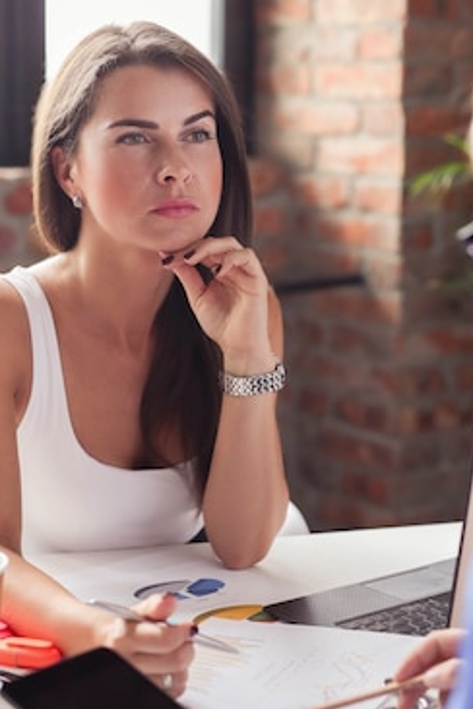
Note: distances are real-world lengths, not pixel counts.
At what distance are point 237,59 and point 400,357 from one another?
0.85 meters

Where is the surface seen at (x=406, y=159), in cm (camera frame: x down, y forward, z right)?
(-42, 297, 37)

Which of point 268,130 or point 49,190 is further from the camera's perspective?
point 268,130

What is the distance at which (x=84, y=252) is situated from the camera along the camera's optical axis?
1.78m

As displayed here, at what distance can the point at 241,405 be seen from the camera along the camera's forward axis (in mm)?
1670

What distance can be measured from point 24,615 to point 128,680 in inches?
11.3

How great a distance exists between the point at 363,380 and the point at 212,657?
1968 millimetres

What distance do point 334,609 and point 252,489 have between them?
30 centimetres

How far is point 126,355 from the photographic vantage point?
1.79m

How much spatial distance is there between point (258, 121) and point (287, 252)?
337 mm

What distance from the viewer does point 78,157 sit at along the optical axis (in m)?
1.70

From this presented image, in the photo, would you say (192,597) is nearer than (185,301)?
Yes

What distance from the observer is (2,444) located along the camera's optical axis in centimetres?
153

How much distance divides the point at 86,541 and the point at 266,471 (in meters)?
0.23

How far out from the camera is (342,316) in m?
3.17

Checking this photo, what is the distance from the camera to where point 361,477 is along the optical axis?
3.17 meters

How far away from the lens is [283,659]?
1.19 metres

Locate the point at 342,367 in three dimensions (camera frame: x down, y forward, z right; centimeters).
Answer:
(3, 318, 24)

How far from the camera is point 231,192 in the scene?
1.78m

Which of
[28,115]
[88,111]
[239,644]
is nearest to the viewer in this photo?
[239,644]

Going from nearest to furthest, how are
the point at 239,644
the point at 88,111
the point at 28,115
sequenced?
the point at 239,644 → the point at 88,111 → the point at 28,115

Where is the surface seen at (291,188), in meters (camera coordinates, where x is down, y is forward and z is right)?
(-0.39, 3.26, 0.13)

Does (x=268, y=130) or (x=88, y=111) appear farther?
(x=268, y=130)
